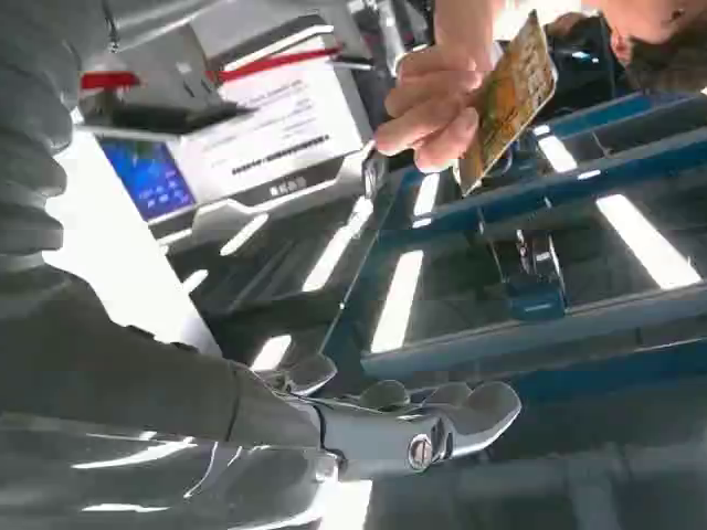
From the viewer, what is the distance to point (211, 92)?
143.6cm

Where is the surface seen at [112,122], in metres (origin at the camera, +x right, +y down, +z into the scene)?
(-0.620, -0.370, 1.277)

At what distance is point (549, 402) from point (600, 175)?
2.719 meters

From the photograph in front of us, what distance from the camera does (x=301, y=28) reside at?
6.519m

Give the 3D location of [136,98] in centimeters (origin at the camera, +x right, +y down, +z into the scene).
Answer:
(-58.2, -44.9, 133.0)

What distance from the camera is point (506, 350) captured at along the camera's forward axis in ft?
8.310

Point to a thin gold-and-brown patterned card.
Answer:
(510, 95)

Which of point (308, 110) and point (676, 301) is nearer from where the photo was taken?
point (676, 301)

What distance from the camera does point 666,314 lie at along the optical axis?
7.362 ft

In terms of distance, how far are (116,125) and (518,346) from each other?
6.871 ft

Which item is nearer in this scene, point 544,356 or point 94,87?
point 94,87

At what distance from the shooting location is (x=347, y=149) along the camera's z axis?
789.2 cm

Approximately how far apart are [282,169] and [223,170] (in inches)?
39.02

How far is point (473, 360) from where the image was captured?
8.597 feet

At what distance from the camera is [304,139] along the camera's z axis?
310.09 inches

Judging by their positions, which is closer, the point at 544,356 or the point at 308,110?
the point at 544,356

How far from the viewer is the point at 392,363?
273.5 cm

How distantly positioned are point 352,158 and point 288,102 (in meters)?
1.332
